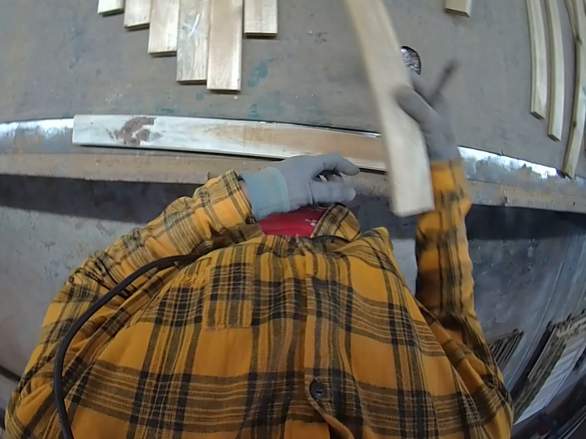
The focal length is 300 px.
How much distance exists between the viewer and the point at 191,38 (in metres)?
0.37

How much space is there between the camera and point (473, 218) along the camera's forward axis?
135.0 centimetres

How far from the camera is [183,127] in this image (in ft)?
1.34

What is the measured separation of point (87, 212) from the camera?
47.97 inches

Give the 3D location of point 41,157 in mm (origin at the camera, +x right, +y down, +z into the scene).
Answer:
(-463, -109, 405)

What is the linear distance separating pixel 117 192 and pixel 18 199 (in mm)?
680

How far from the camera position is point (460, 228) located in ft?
1.11

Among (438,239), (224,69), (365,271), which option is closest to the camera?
(365,271)

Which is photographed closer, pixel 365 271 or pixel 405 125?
pixel 365 271

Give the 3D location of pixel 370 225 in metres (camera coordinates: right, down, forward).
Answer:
(0.380, 0.031, 1.440)

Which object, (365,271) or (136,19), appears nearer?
(365,271)

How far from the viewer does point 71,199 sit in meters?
1.17

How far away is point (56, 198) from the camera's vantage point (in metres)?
1.17

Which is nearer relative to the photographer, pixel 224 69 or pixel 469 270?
pixel 469 270

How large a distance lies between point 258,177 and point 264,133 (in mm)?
144

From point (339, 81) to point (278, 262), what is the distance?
1.105 feet

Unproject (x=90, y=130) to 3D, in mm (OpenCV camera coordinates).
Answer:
(-320, -140, 386)

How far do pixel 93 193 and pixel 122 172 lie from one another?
3.324ft

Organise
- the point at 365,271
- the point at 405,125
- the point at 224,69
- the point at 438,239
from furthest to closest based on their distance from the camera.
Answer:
the point at 224,69 → the point at 438,239 → the point at 405,125 → the point at 365,271

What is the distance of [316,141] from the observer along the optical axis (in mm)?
440

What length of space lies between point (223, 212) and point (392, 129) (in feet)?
0.66

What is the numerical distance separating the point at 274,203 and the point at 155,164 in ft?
0.79

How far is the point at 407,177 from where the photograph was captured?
313 mm
